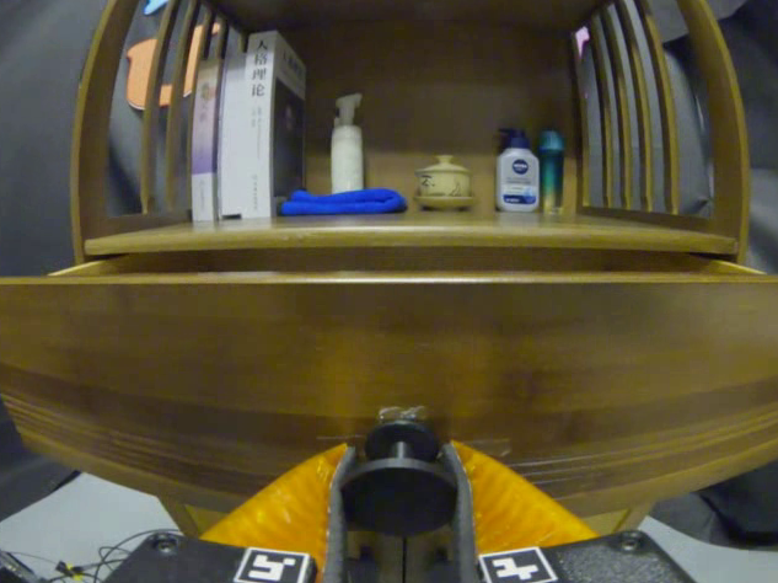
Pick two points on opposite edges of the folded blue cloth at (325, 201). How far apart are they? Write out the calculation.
Real size ≈ 14.1 cm
Endpoints: (281, 203), (404, 200)
Size in pixels = sqrt((404 - 281)^2 + (203 - 200)^2) = 123 px
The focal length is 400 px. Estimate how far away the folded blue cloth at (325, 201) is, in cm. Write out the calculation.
Depth = focal length * real size / size in pixels = 400 * 14.1 / 123 = 45.9 cm
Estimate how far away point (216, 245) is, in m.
0.247
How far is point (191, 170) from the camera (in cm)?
41.0
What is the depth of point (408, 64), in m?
0.517
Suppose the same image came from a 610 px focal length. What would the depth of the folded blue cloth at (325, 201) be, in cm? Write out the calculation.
Depth = focal length * real size / size in pixels = 610 * 14.1 / 123 = 69.9 cm
